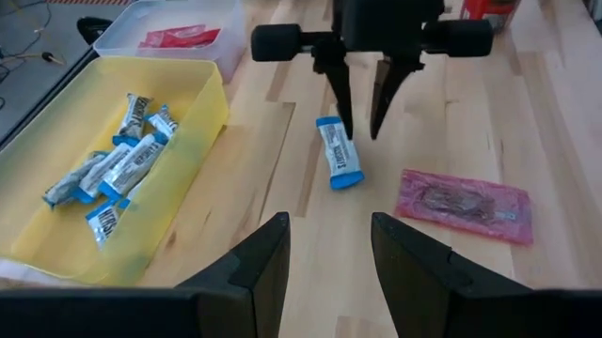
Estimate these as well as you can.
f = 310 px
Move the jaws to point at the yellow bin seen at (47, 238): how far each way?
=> Left: 28 cm, down: 12 cm.
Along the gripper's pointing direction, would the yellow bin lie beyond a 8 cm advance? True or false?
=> True.
